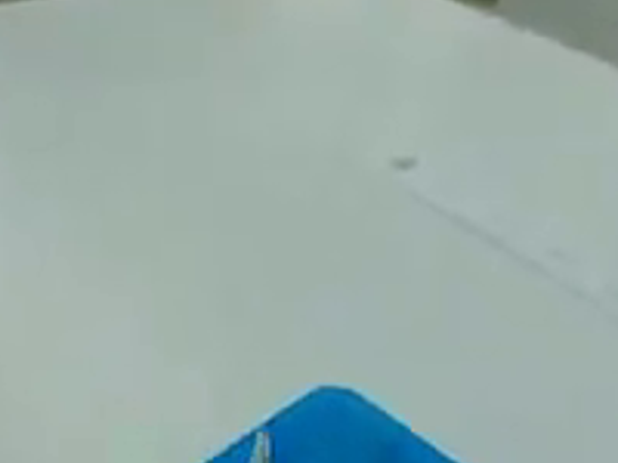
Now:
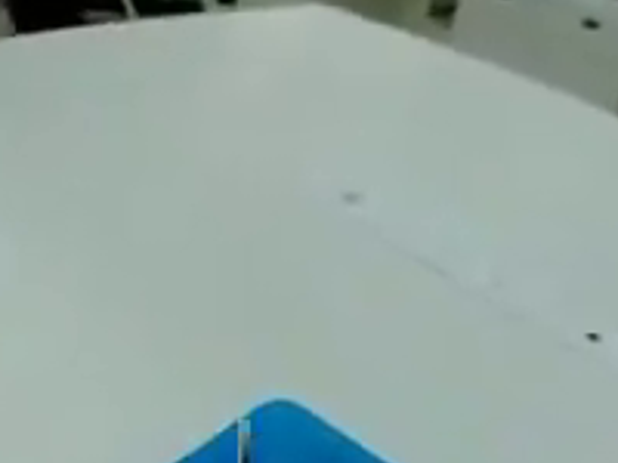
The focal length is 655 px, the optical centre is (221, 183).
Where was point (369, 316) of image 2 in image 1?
[423, 294]
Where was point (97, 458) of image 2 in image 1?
[124, 445]
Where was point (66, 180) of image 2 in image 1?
[99, 143]
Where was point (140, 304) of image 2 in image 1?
[176, 275]
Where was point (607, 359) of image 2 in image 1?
out of view
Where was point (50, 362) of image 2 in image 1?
[77, 337]
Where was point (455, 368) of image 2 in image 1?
[514, 353]
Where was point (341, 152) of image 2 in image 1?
[390, 120]
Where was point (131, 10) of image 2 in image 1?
out of view
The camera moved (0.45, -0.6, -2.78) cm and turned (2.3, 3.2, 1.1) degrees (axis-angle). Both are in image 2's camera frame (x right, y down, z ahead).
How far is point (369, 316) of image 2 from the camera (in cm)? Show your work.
Same point in image 1: (423, 294)
Lens distortion: too large to triangulate
Estimated depth ≈ 35.0 cm
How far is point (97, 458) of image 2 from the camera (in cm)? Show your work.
Same point in image 1: (124, 445)
Lens distortion: too large to triangulate
Estimated depth ≈ 24.5 cm
